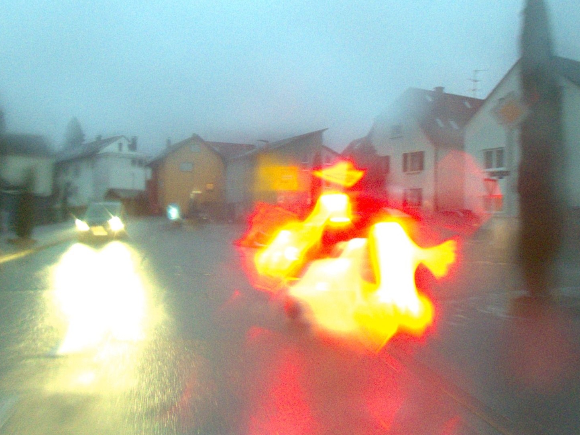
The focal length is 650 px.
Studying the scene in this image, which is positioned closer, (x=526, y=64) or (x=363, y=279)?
(x=363, y=279)

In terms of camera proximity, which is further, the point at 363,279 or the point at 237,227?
the point at 237,227

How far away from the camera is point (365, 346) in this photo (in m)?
7.57

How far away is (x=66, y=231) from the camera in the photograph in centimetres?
2555

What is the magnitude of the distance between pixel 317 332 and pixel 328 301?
430mm

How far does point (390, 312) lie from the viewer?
329 inches

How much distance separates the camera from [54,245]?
2503 centimetres

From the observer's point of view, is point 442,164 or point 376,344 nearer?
point 376,344

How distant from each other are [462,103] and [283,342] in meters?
4.36

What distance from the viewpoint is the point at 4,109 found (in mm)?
19393

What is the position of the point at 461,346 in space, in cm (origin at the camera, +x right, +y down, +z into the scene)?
(186, 133, 712)

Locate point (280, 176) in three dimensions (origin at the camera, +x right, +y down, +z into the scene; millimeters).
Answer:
(-486, -1918, 32140)

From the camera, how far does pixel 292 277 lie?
852cm

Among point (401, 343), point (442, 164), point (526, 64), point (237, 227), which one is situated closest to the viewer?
point (401, 343)

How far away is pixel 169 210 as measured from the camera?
37225 mm

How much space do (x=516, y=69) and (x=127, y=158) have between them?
47817 mm

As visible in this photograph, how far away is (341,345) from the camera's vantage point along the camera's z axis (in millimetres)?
7949

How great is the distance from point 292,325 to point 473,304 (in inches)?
127

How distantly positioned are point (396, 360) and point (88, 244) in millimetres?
20788

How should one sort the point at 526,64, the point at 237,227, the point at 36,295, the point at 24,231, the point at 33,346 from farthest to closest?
the point at 526,64 → the point at 237,227 → the point at 24,231 → the point at 36,295 → the point at 33,346

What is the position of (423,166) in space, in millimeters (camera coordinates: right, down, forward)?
(9867, -3589, 48367)

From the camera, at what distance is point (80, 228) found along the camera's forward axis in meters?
25.8

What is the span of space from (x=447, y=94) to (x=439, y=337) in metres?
3.63
